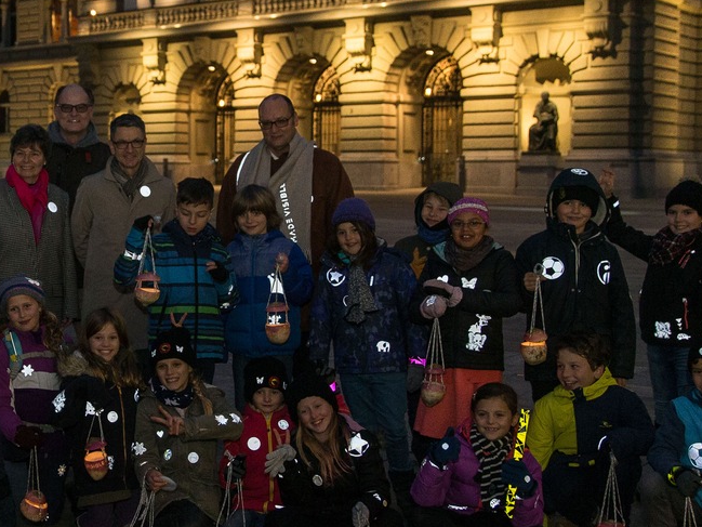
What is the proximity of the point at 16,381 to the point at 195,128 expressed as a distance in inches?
1553

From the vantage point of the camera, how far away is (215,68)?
143ft

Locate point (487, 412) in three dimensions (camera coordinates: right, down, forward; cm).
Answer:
(65, 71, 543)

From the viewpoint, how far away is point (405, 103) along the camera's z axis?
38.9 metres

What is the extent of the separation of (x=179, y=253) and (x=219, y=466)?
1.20 meters

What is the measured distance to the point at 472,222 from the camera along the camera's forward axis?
6.14 meters

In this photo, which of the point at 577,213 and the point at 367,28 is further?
the point at 367,28

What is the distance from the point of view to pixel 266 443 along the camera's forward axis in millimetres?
5642

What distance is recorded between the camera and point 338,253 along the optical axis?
6.26 m

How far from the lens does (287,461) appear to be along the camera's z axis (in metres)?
5.50

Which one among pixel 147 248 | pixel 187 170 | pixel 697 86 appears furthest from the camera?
pixel 187 170

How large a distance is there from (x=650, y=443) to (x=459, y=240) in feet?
4.83

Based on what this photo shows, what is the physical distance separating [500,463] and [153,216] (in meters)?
2.34

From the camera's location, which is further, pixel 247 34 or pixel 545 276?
pixel 247 34

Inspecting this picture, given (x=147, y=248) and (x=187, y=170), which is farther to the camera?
(x=187, y=170)

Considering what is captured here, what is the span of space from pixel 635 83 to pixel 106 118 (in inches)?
877

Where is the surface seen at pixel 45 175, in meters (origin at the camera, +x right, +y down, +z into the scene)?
(-1.84, -0.53, 6.76)

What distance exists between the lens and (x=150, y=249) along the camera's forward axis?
6.10m

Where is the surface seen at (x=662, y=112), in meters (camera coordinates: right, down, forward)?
(9.21, -4.49, 34.14)

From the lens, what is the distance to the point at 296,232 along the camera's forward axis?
270 inches

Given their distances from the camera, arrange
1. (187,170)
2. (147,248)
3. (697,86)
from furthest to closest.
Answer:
1. (187,170)
2. (697,86)
3. (147,248)

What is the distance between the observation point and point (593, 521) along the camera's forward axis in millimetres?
5714

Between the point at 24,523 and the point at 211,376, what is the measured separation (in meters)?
1.34
